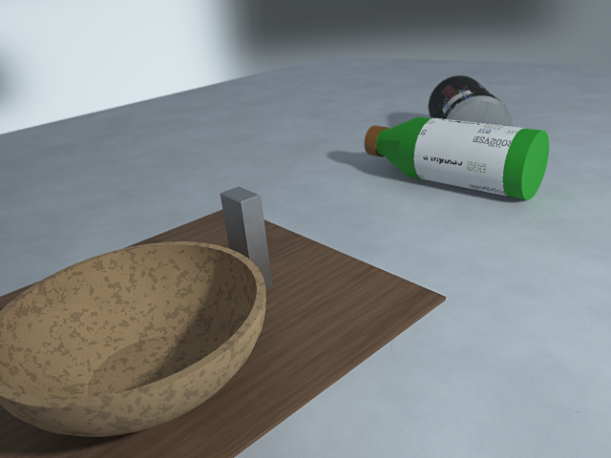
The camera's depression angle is 26 degrees.
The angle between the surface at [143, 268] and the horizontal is 71 degrees.
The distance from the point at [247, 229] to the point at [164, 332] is 2.9 in.
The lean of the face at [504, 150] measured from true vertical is 37 degrees.
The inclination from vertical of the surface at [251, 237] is 1 degree.
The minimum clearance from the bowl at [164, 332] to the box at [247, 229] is 0.8 in.
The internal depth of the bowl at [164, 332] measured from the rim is 1.6 in.
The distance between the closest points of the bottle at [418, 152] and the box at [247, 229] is 7.7 in.
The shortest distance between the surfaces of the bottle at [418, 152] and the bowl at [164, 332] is 9.2 in.
